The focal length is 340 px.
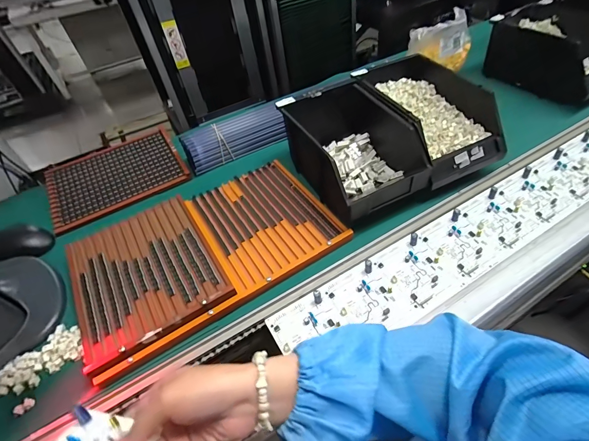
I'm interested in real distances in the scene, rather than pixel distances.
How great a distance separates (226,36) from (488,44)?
76.8cm

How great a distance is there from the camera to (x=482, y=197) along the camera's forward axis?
542mm

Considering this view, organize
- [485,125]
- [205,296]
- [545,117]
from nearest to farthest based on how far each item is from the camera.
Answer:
[205,296] → [485,125] → [545,117]

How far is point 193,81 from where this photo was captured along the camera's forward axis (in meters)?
1.117

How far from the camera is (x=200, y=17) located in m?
1.032

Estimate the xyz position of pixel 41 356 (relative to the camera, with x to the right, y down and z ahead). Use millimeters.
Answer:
(-312, 170, 446)

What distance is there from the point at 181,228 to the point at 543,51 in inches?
34.40

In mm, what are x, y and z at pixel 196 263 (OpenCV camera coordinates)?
(-136, 61, 488)

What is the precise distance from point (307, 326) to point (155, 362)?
192 mm

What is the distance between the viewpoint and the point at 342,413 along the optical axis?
0.265 m

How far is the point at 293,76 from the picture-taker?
4.689 ft

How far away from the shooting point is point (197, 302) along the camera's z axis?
44.0 centimetres

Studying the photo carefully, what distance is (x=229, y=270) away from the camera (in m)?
0.482

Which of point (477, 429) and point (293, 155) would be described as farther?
point (293, 155)

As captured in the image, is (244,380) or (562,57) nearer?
(244,380)

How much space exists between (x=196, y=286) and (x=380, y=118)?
39.7 centimetres

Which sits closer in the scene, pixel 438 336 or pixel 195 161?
pixel 438 336

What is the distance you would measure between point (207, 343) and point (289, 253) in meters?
0.161

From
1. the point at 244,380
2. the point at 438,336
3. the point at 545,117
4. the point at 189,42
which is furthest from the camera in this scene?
the point at 189,42

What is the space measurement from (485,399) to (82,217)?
664 mm

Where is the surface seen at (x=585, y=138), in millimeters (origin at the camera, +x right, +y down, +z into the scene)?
(563, -158, 614)

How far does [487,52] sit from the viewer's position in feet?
2.596

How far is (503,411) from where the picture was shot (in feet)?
0.831
